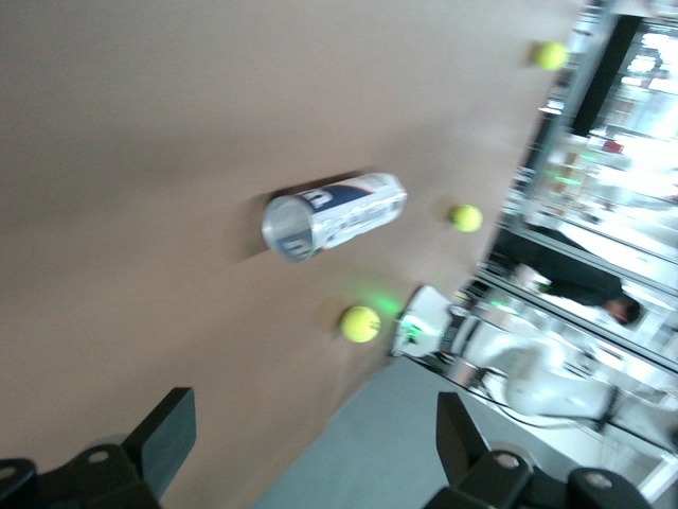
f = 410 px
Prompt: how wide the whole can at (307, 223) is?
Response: 7.0 cm

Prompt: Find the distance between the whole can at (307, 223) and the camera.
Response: 43.4 cm

